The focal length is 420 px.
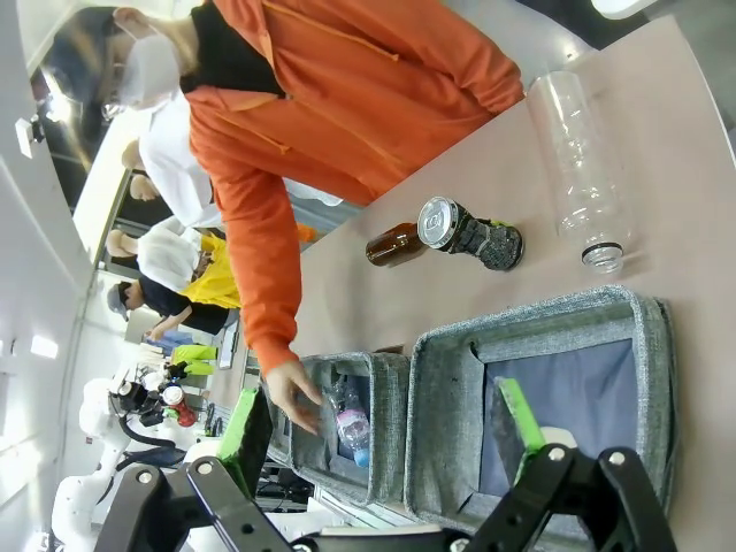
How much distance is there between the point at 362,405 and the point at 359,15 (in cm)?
62.6

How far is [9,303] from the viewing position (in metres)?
2.483

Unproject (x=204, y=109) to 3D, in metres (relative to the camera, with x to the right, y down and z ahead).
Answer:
(-0.289, -0.305, 0.650)

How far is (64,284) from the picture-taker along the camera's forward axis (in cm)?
382.3

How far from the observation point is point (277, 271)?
75.9 cm

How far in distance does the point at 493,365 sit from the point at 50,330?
4.696 metres

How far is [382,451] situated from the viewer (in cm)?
52.7

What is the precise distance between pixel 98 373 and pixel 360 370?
5.261 m

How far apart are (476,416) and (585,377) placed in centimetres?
15.8

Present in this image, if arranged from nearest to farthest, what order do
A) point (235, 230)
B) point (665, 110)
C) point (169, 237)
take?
1. point (665, 110)
2. point (235, 230)
3. point (169, 237)

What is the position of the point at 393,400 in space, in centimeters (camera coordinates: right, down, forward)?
(3.3, 15.8, 55.1)

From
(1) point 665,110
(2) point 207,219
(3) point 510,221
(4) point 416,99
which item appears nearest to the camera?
(1) point 665,110

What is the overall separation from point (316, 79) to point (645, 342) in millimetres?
562

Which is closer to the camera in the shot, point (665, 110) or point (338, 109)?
point (665, 110)

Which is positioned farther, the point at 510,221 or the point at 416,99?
the point at 416,99

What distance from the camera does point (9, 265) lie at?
7.834 feet

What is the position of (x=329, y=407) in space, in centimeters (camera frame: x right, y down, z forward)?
(-7.8, 24.2, 79.5)

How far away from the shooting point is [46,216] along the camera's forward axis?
9.597 ft

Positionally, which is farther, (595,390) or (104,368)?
(104,368)

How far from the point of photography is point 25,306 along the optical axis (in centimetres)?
281.9

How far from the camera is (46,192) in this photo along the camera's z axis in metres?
2.807

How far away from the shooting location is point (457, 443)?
484mm

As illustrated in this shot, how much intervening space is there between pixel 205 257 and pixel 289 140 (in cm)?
208.0
